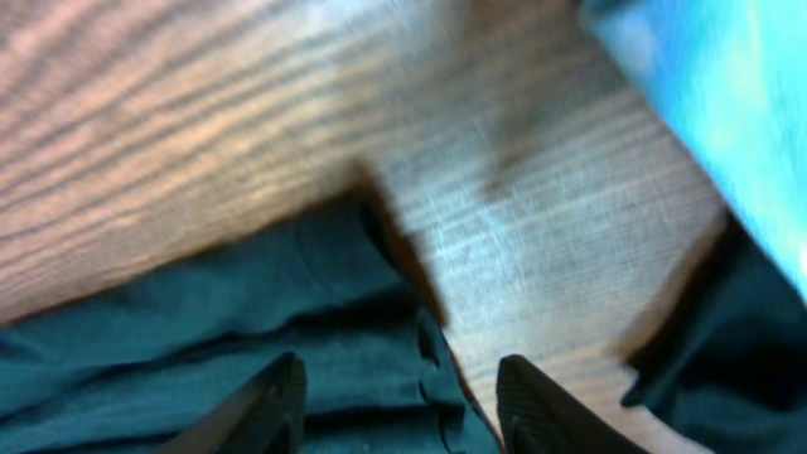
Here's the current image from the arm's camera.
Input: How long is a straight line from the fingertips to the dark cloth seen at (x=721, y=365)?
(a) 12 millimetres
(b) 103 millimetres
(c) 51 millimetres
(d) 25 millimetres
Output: (b)
